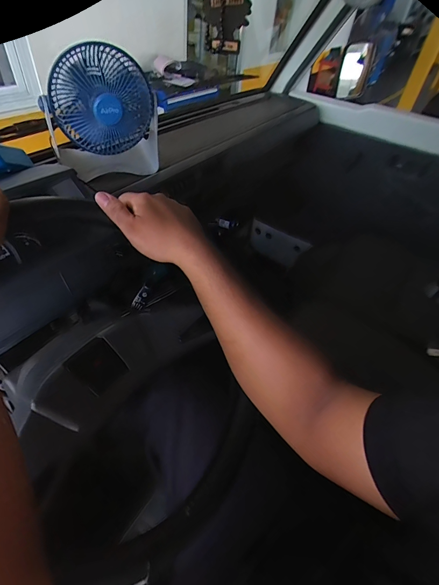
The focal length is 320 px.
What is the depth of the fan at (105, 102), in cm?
59.5
